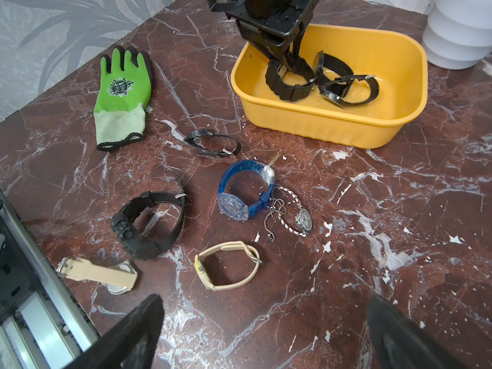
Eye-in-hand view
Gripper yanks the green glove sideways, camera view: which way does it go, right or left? right
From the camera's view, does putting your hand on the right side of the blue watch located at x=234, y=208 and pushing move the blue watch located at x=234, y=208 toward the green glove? yes
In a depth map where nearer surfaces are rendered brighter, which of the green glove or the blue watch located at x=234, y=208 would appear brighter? the blue watch
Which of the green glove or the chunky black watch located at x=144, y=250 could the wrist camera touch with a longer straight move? the green glove
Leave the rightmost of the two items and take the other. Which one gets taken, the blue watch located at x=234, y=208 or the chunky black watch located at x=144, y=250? the chunky black watch
